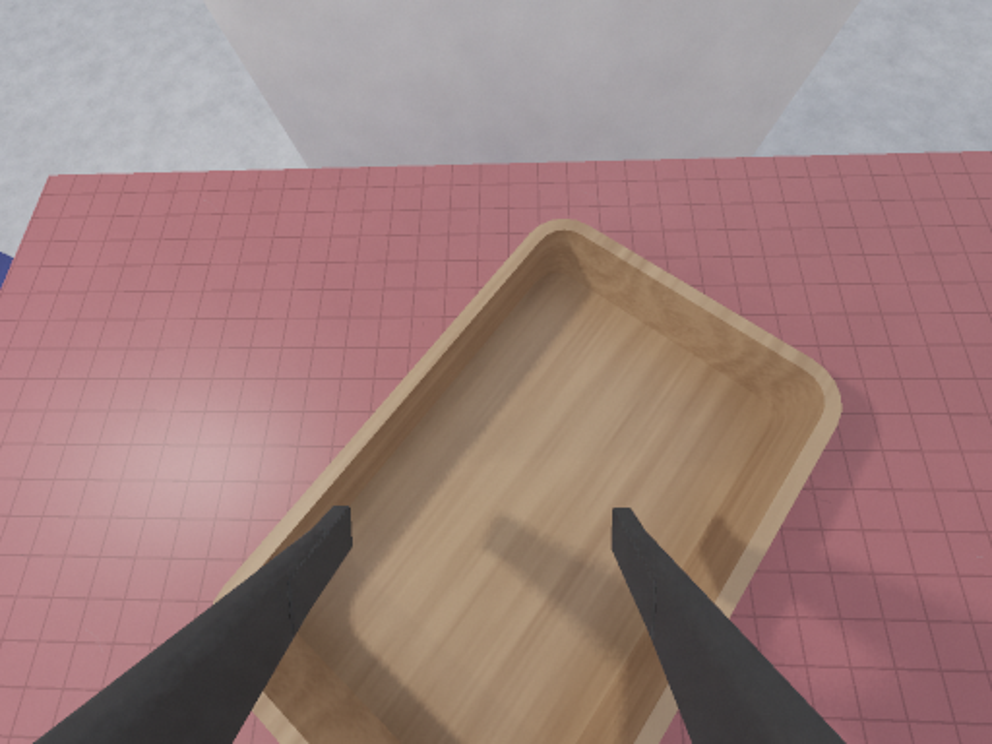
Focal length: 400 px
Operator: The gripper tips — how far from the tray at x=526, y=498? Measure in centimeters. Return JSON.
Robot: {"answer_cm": 5.8}
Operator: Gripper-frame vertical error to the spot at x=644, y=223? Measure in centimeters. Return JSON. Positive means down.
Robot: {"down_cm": -13.2}
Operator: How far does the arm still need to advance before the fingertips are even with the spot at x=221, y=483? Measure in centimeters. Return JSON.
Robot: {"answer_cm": 6.2}
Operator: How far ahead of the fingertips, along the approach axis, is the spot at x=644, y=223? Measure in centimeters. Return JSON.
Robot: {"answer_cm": 12.3}
